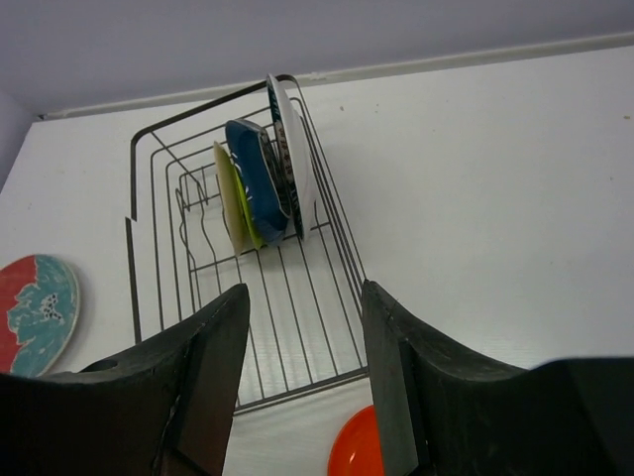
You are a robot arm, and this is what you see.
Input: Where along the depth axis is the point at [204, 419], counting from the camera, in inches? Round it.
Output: 3 inches
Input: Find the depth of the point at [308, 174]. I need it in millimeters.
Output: 417 millimeters
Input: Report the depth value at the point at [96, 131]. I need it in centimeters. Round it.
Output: 74 centimeters
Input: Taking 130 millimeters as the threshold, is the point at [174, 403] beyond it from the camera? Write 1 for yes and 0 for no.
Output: 0
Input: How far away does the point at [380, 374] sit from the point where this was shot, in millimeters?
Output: 105 millimeters
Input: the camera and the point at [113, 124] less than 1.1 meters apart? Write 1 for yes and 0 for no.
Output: 1
